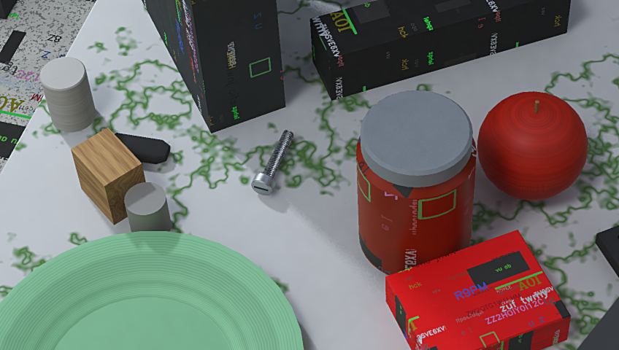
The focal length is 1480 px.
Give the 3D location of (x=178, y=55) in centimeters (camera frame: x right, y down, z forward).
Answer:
(-9.2, -8.5, 104.3)

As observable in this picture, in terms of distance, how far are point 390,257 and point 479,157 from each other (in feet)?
0.31

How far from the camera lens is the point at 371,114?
88.6 cm

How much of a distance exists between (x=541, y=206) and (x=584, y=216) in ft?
0.09

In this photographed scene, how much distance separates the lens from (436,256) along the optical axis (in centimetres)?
91.8

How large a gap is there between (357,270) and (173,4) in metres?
0.22

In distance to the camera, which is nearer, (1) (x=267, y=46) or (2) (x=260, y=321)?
(2) (x=260, y=321)

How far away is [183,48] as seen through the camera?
3.327 ft

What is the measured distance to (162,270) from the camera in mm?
945

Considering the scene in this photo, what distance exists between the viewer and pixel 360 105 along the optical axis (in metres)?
1.04

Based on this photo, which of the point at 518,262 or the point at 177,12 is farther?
the point at 177,12

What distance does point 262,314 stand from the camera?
917 millimetres

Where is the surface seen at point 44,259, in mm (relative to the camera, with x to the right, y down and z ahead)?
(-173, 56, 967)

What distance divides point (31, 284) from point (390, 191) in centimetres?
24.0

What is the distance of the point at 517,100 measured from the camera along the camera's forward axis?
950 mm

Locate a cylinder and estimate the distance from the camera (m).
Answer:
[68, 94], 1.005 m

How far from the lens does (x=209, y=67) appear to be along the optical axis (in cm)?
97.9

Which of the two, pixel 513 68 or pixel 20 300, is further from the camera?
pixel 513 68
